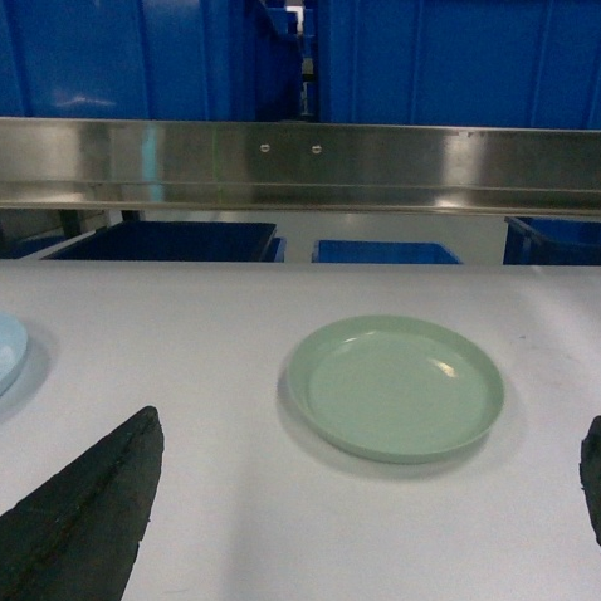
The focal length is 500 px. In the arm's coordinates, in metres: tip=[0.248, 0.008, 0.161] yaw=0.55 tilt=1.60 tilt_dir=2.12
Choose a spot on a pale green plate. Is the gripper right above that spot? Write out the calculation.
Pale green plate: pixel (394, 386)
Where the gripper would land: below the image
Gap right in the image: about 0.051 m
Gap up in the image: about 0.283 m
Image right, in the arm's axes = (cos(yaw), sin(yaw)) = (cos(0.55), sin(0.55)) = (0.853, 0.523)
Image up, in the arm's axes = (-sin(yaw), cos(yaw)) = (-0.523, 0.853)
Move = gap right * image right + gap up * image up = 0.051 * (0.853, 0.523) + 0.283 * (-0.523, 0.853) = (-0.105, 0.268) m
Target = tip + move = (0.248, 0.008) + (-0.105, 0.268) = (0.143, 0.276) m
Length of the move = sqrt((-0.105)^2 + 0.268^2) = 0.288 m
Lined up (within 0.02 m)? 0.288 >= 0.02, so no
